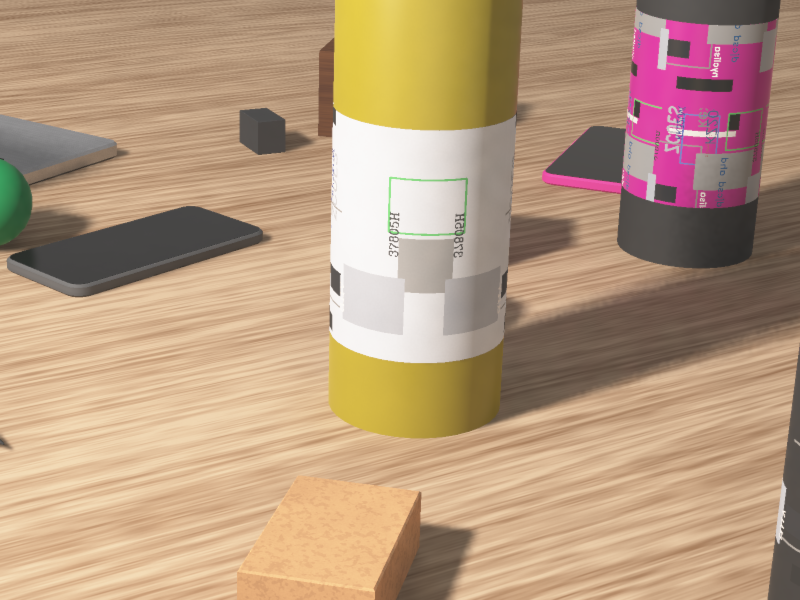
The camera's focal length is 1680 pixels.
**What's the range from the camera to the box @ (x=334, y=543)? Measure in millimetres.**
665 millimeters

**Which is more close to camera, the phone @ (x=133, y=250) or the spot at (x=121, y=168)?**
The phone @ (x=133, y=250)

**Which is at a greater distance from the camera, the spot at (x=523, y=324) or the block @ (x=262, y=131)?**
The block @ (x=262, y=131)

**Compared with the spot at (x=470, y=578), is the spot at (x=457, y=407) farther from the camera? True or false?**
True

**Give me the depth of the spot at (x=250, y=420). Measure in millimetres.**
833 millimeters

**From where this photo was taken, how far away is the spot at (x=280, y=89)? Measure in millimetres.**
1460 millimeters

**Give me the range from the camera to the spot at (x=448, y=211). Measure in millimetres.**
779 millimeters

